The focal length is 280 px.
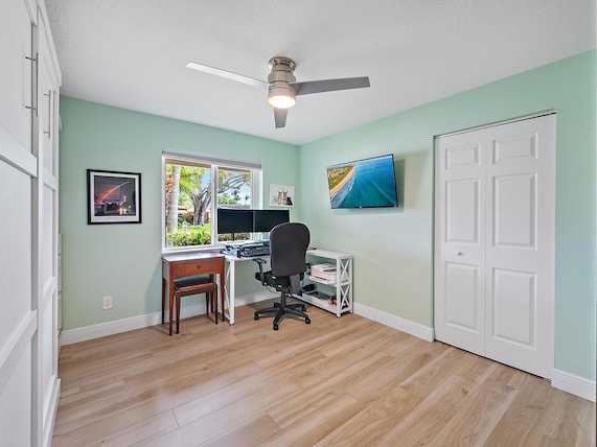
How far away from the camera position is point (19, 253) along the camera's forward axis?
3.48ft

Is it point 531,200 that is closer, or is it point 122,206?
point 531,200

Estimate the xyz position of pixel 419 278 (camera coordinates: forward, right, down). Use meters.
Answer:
(2.78, 1.23, 0.55)

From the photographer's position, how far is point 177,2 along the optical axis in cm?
150

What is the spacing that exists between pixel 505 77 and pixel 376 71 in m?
1.04

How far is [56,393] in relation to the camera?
1.87m

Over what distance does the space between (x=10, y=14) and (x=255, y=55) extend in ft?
4.15

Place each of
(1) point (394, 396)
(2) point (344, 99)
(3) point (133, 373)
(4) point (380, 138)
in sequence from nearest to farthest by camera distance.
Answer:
(1) point (394, 396) → (3) point (133, 373) → (2) point (344, 99) → (4) point (380, 138)

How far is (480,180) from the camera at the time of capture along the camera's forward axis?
2.35 meters

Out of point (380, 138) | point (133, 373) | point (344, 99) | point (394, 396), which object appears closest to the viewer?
point (394, 396)

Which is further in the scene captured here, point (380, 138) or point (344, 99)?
point (380, 138)

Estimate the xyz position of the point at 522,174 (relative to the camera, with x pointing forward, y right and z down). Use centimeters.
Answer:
(212, 175, -38)

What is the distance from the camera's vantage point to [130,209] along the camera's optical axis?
305 cm

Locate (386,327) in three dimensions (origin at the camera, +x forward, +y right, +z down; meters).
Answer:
(3.05, 0.97, 1.14)

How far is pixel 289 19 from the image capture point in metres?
1.58

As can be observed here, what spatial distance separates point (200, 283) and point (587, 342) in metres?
3.31

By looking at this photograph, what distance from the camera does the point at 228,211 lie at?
352 cm

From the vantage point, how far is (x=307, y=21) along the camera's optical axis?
5.23 feet

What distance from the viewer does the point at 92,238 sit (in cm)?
286

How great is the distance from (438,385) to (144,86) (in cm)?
333

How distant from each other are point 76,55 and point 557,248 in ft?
11.9

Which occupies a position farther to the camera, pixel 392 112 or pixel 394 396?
pixel 392 112

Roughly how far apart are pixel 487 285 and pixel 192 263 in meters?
2.81
